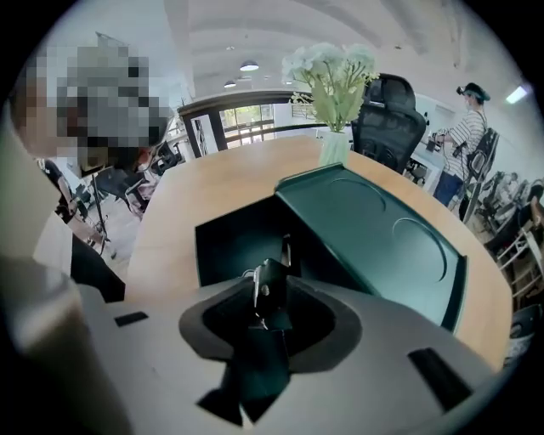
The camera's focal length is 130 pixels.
Q: I want to know how far the lid seen at column 382, row 229 is from the camera.
A: 110 mm
Q: Tell me if the spot at column 346, row 204 is nearer to the camera than 200 mm. Write 1 for yes and 0 for no.
A: 1
Q: I'd like the distance from the camera to the spot at column 376, row 245.
A: 99 mm
Q: I want to know how far the spot at column 320, row 175 is from the camera.
A: 186 mm
Q: What distance is the spot at column 206, row 105 from the camera at?
A: 490 mm
Q: I want to know how far the spot at column 223, row 141 is from the camera.
A: 661 mm
Q: So how far is the lid seen at column 382, row 229 from the spot at column 173, row 169?
A: 706 mm
Q: How far is the spot at column 376, row 245 away from the spot at column 206, row 105?
A: 825 mm
